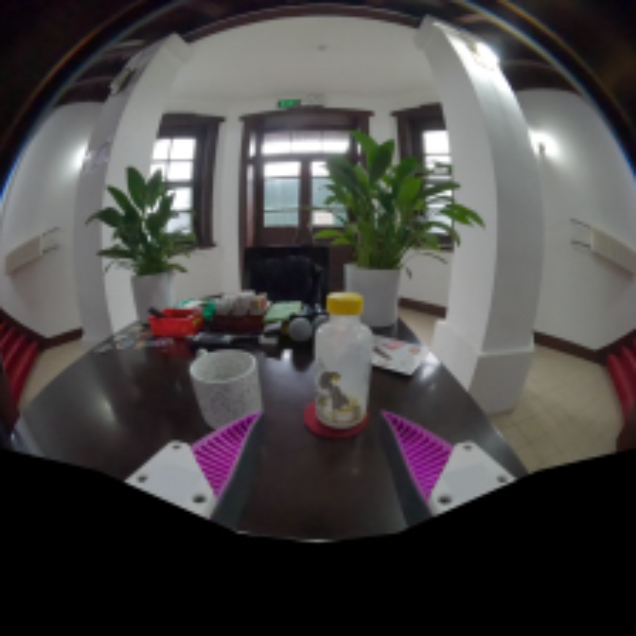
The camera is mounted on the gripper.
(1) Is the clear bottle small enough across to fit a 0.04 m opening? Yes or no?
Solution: No
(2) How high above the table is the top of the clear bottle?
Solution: 0.168 m
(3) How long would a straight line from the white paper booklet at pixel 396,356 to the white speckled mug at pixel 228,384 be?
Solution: 0.353 m
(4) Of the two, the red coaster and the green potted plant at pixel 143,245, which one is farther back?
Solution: The green potted plant
